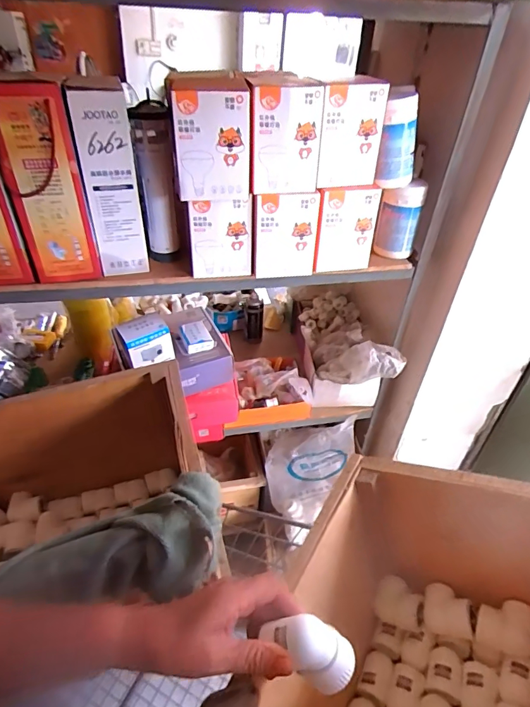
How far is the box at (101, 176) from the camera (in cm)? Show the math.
Endpoints: (90, 77), (128, 275)
True size ≈ 38.1 cm
Size in the image = sqrt((128 - 90)^2 + (275 - 77)^2) = 202 px
Focal length ≈ 430 px
Distance = focal length * true size / size in the image = 430 * 38.1 / 202 = 81.1 cm
